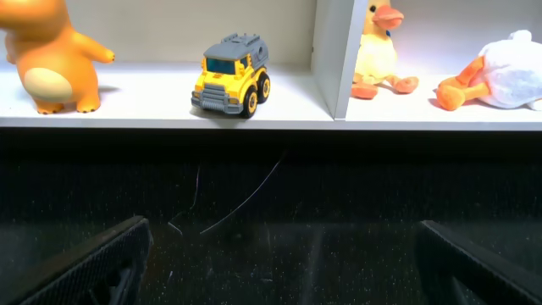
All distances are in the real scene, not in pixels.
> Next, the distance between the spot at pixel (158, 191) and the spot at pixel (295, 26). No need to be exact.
approx. 32cm
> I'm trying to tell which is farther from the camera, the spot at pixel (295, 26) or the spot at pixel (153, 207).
the spot at pixel (295, 26)
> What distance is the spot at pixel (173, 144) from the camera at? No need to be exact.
approx. 42cm
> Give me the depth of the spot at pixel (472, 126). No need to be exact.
approx. 30cm
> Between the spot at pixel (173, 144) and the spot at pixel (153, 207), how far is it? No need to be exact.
approx. 13cm
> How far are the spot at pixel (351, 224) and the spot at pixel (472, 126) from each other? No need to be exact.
approx. 17cm
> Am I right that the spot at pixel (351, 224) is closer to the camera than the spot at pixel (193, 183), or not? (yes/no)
yes
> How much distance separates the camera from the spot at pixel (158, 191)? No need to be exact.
approx. 33cm
